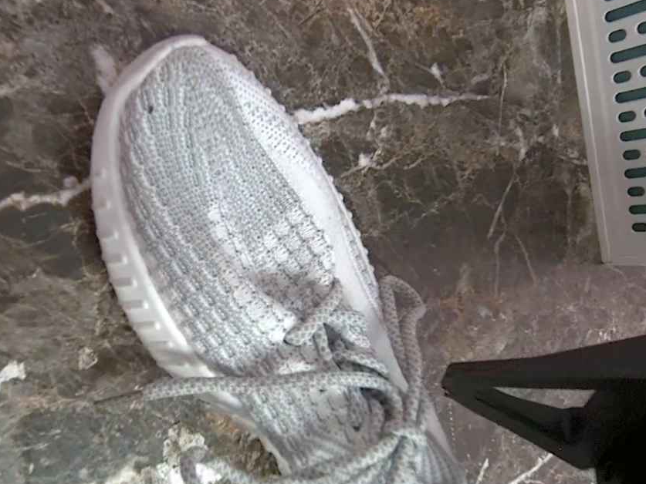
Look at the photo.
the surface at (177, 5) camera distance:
7.5 in
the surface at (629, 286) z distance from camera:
17.4 in
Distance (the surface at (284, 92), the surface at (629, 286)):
13.8 in
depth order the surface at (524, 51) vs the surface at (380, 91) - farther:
the surface at (524, 51)
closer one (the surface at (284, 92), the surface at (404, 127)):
the surface at (284, 92)
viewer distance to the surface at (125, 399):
6.9 in
